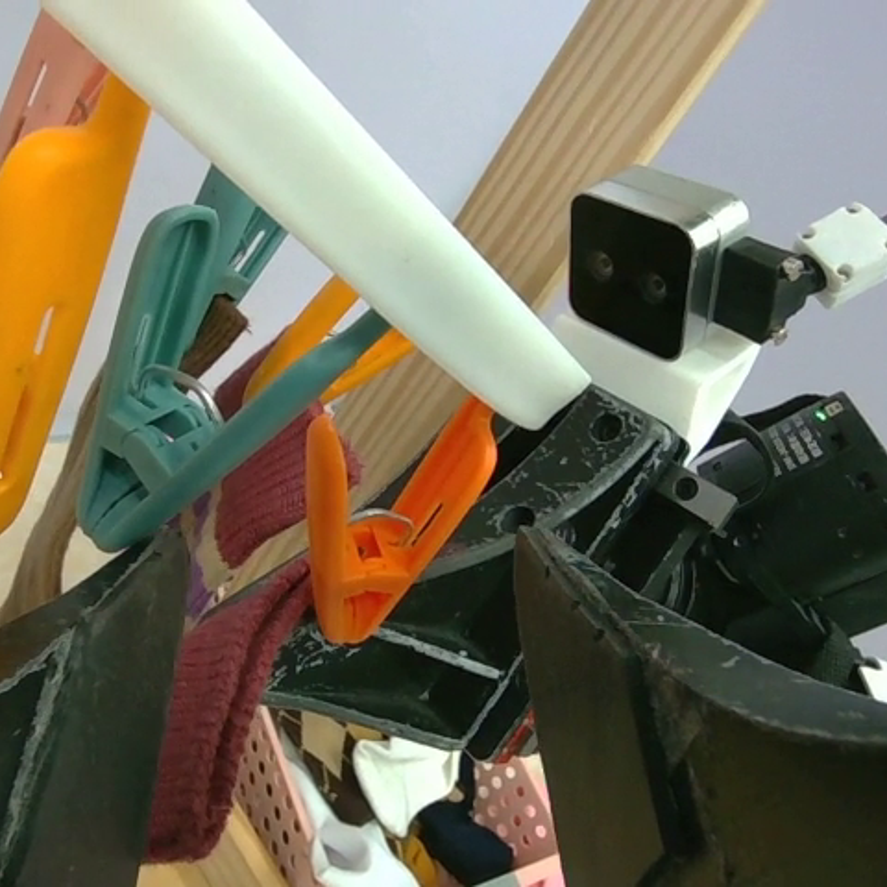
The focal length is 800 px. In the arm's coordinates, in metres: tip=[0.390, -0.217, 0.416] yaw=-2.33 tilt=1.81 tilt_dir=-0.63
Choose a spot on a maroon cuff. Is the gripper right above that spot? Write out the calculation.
Maroon cuff: at (222, 721)
Going straight down, the gripper lands at: (284, 634)
Error right in the image: about -0.011 m
Error up in the image: about -0.024 m
Image right, in the arm's axes = (cos(yaw), sin(yaw)) = (cos(-2.33), sin(-2.33)) = (-0.688, -0.725)
Image up, in the arm's axes = (-sin(yaw), cos(yaw)) = (0.725, -0.688)
Move = error right * image right + error up * image up = -0.011 * (-0.688, -0.725) + (-0.024) * (0.725, -0.688) = (-0.010, 0.024) m
Target = tip + move = (0.390, -0.217) + (-0.010, 0.024) = (0.380, -0.193) m
Length of the move = sqrt((-0.010)^2 + 0.024^2) = 0.026 m
Lined up (within 0.02 m)? 0.026 >= 0.02, so no
